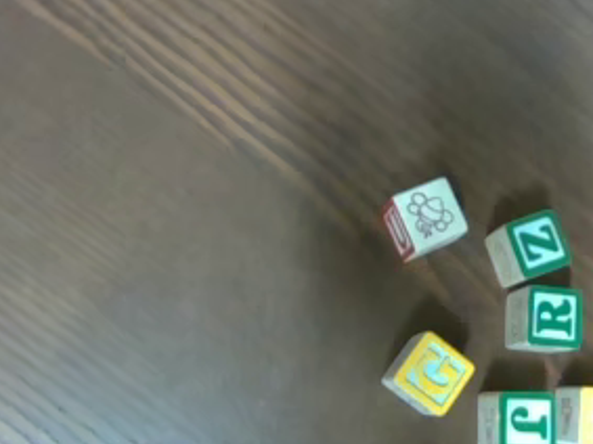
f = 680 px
Would the centre of the photo get closer to the block at (428, 373) if the block at (428, 373) were nudged slightly rightward?
No
Which half of the picture (left or right) would you mask so that the block at (428, 373) stays visible?
Left
